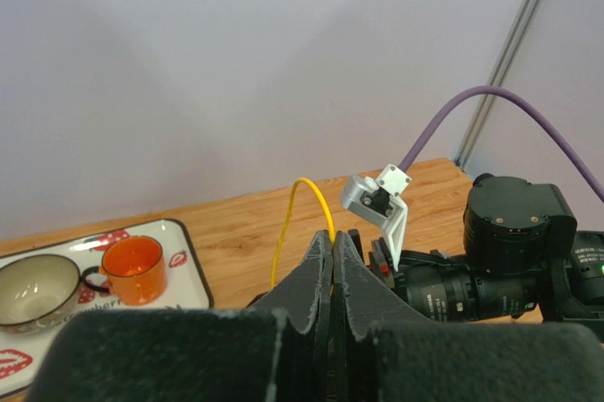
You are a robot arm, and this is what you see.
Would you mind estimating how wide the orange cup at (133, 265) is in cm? 10.7
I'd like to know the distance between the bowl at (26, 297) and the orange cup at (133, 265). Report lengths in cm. 15.7
